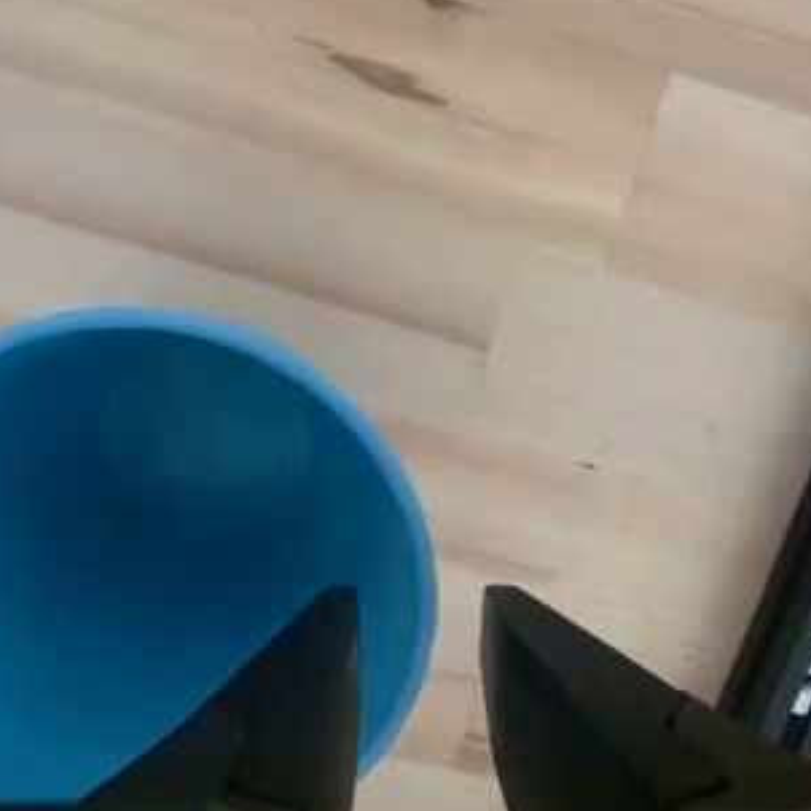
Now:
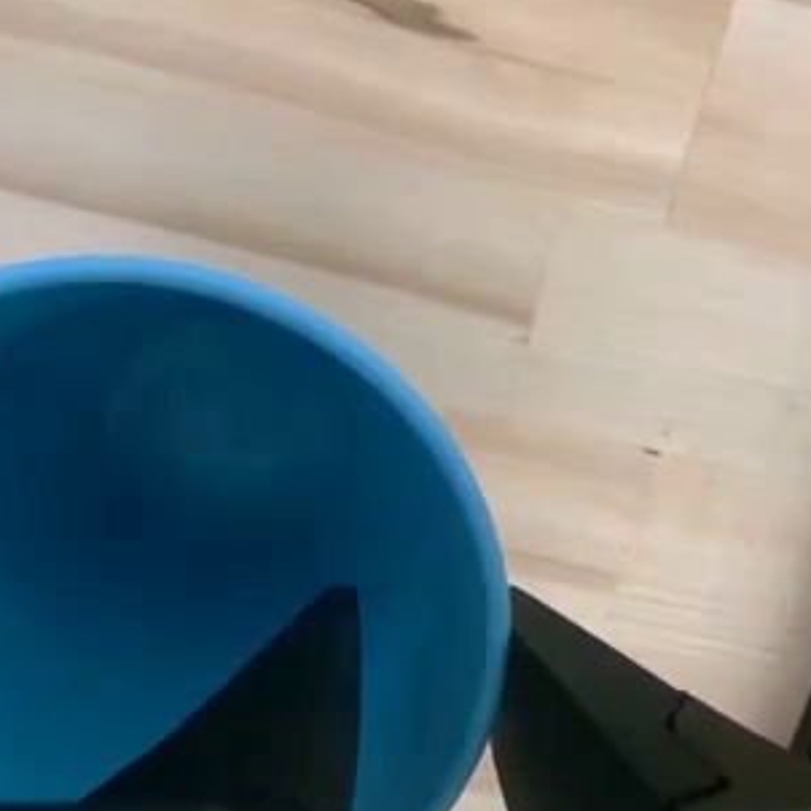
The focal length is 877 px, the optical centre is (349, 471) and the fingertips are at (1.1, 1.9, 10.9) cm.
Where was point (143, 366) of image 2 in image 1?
[137, 389]
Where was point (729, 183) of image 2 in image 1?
[660, 236]
